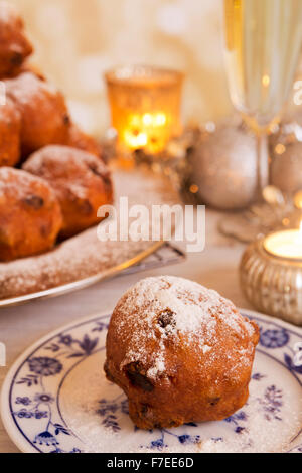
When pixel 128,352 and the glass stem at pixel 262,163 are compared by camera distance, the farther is the glass stem at pixel 262,163.
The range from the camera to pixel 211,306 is 0.419 m.
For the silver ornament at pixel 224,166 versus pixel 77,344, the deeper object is the silver ornament at pixel 224,166.
